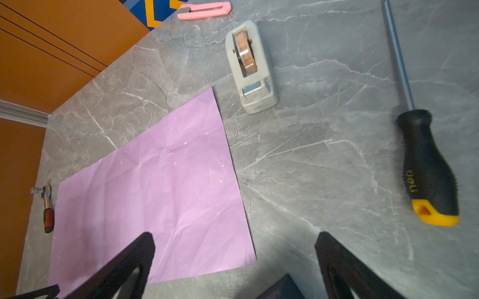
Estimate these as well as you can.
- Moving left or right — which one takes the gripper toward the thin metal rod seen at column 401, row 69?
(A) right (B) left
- (A)
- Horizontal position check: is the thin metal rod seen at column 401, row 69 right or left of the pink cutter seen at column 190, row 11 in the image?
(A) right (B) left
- (A)
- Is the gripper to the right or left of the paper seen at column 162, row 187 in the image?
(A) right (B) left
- (A)
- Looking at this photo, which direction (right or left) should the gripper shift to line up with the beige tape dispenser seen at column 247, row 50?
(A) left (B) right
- (B)
